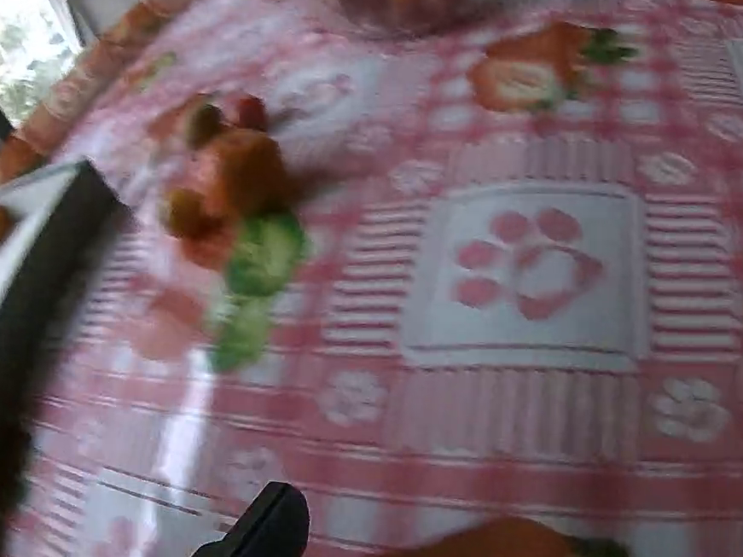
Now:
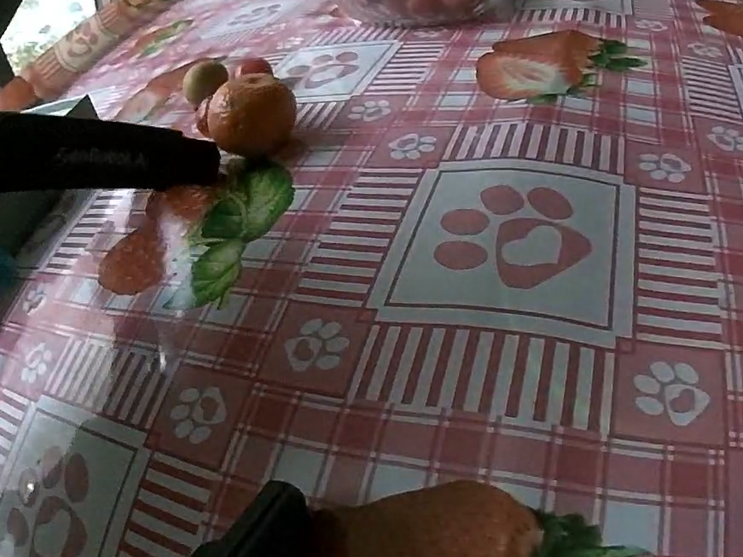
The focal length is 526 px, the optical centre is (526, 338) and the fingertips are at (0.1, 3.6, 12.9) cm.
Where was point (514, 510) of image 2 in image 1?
[552, 539]
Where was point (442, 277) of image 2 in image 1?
[462, 316]
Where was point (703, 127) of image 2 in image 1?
[703, 117]
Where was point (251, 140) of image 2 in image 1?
[247, 200]
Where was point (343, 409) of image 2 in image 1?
[385, 458]
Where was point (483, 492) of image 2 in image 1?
[521, 525]
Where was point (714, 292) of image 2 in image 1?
[726, 301]
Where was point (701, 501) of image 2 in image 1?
[723, 513]
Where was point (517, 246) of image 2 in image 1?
[530, 276]
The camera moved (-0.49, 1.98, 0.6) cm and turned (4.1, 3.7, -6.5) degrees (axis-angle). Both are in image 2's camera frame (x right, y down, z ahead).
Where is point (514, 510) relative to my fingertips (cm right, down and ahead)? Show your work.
Match in image 1: (552, 539)
Lens distortion: too large to triangulate
Depth ~ 11.3 cm
Right of the camera = (x - centre x) * depth / focal length = (514 - 526) * 11.3 / 526 = -0.3 cm
Down from the camera = (y - centre y) * depth / focal length = (510 - 338) * 11.3 / 526 = 3.7 cm
Offset = (right, down, depth) - fingertips = (-0.3, 3.7, 11.3) - (0.1, 3.6, 12.9) = (-0.4, 0.1, -1.6) cm
If I closed now, would that point be between the fingertips? yes
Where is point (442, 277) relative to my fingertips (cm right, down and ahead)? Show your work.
Match in image 1: (462, 316)
Lens distortion: small
Without the rotation = (462, 316) rotated by (-4.1, -3.7, 6.5) degrees = (428, 344)
Parallax in y = 344 - 277 = 67 px
Pixels from centre = 344 - 338 = 6 px
Depth = (focal length * move down - pixels from centre * move ahead) / parallax = (526 * 1.98 - 6 * 0.6) / 67 = (1041.48 - 3.6) / 67 = 1037.88 / 67 = 15.5 cm
Right of the camera = (x - centre x) * depth / focal length = (442 - 526) * 15.5 / 526 = -2.5 cm
Down from the camera = (y - centre y) * depth / focal length = (277 - 338) * 15.5 / 526 = -1.8 cm
Offset = (right, down, depth) - fingertips = (-2.5, -1.8, 15.5) - (0.1, 3.6, 12.9) = (-2.6, -5.4, 2.6) cm
If I closed now, would that point be between the fingertips? no
